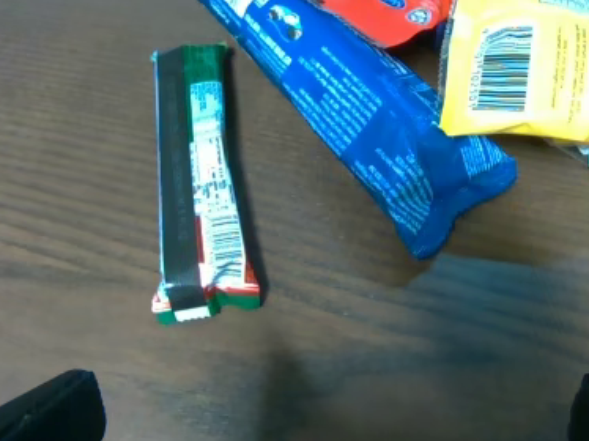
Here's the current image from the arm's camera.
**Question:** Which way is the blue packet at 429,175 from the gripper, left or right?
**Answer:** right

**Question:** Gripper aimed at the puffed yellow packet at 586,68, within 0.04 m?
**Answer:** no

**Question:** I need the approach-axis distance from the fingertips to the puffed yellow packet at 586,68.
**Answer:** about 113 mm

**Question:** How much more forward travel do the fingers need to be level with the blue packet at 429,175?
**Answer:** about 103 mm

